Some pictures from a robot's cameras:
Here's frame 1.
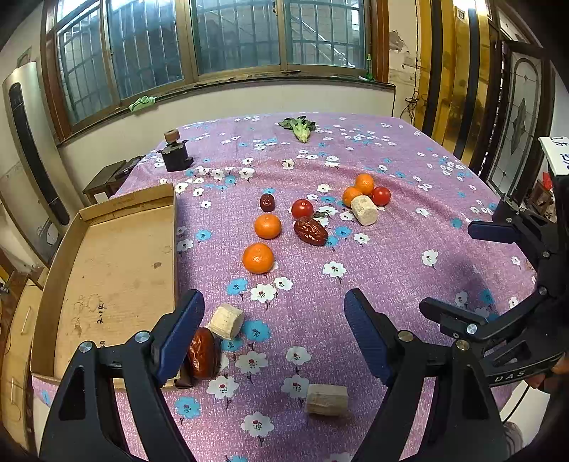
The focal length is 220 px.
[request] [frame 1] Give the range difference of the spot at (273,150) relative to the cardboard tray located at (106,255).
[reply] ~222 mm
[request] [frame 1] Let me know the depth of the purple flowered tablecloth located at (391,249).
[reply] ~252 mm
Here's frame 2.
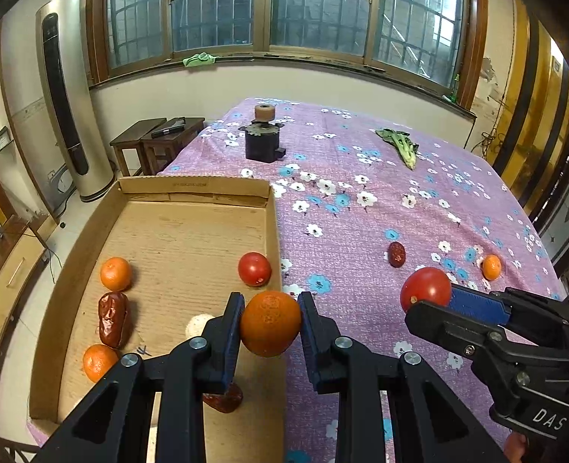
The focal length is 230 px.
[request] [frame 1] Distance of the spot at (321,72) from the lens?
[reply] ~1171 mm
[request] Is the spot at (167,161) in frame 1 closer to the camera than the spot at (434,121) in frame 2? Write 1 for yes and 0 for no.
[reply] 1
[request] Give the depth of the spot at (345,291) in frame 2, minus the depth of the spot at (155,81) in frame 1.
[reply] -960 mm
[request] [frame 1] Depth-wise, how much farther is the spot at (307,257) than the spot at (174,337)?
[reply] ~178 mm
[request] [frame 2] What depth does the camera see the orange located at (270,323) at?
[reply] ~93 mm
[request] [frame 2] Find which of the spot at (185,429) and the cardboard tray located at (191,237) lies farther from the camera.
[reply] the cardboard tray located at (191,237)
